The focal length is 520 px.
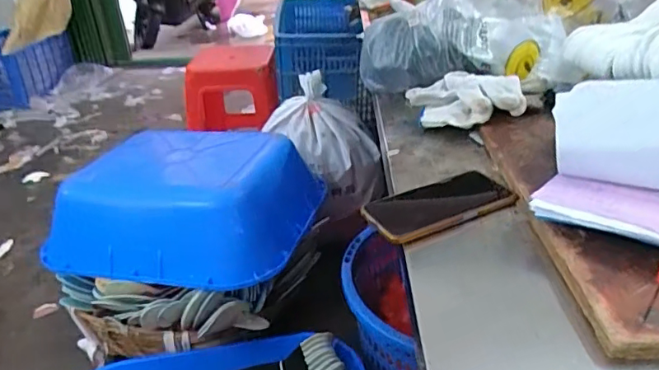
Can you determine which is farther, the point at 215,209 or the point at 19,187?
the point at 19,187

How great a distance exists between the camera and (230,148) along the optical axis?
3.929 ft

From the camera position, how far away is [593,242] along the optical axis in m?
0.49

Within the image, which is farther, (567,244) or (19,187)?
(19,187)

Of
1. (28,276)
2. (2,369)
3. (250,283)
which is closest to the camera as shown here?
(250,283)

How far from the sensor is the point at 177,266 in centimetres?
103.9

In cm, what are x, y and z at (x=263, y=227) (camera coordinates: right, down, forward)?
(-13.4, 8.5, 105.5)

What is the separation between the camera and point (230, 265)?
3.384 feet

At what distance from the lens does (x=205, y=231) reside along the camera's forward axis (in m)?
1.04

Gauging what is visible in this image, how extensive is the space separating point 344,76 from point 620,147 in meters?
1.19

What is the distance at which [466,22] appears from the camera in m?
0.81

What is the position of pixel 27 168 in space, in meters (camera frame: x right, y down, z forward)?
(-1.307, -0.071, 2.240)

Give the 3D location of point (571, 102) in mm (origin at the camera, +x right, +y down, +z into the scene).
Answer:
(267, -91, 584)

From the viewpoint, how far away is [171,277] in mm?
1042

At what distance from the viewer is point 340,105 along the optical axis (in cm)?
161.5

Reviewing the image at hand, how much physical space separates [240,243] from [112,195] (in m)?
0.29

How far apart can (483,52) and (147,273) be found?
0.76 m

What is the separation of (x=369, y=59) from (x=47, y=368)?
1145 millimetres

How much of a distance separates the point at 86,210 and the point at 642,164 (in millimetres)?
1015

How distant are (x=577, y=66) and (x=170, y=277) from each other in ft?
2.67

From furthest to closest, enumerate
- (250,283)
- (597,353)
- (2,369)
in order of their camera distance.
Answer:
(2,369) > (250,283) > (597,353)

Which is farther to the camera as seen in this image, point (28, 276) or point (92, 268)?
point (28, 276)

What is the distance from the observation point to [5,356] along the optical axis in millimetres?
1402
